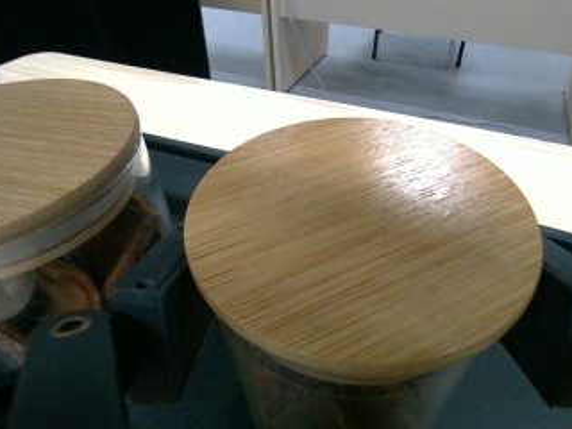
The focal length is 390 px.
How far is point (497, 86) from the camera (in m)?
1.796
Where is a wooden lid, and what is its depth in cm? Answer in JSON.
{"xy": [365, 247], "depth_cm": 5.9}
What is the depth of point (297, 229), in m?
0.062
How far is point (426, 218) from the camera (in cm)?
6.4
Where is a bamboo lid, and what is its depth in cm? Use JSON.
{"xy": [36, 138], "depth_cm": 9.1}
